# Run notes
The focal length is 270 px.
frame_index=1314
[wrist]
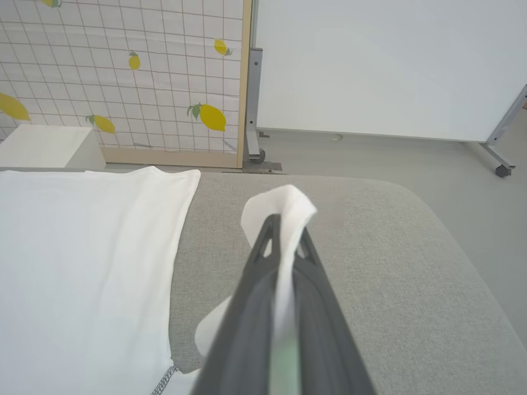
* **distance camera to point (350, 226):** 38.0 centimetres
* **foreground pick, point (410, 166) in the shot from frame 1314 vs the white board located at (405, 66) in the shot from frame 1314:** the white board located at (405, 66) in the shot from frame 1314
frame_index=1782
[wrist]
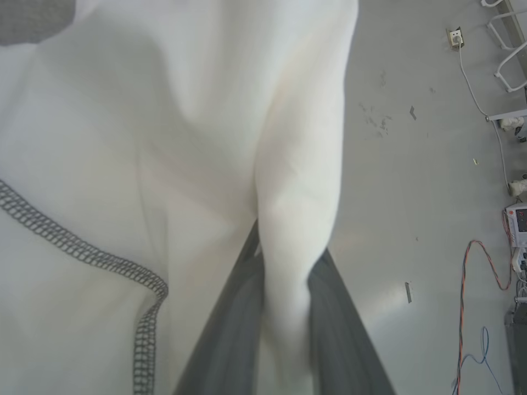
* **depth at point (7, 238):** 11.6 centimetres
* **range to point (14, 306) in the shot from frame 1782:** 11.5 centimetres
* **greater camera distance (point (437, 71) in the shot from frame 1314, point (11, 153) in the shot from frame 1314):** point (437, 71) in the shot from frame 1314
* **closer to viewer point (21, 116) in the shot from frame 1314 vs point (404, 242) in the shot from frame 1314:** point (404, 242) in the shot from frame 1314
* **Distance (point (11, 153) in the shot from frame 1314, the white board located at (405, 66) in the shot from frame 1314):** 127.9 centimetres
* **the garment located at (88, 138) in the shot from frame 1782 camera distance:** 12.7 centimetres
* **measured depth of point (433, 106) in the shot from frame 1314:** 106.7 centimetres
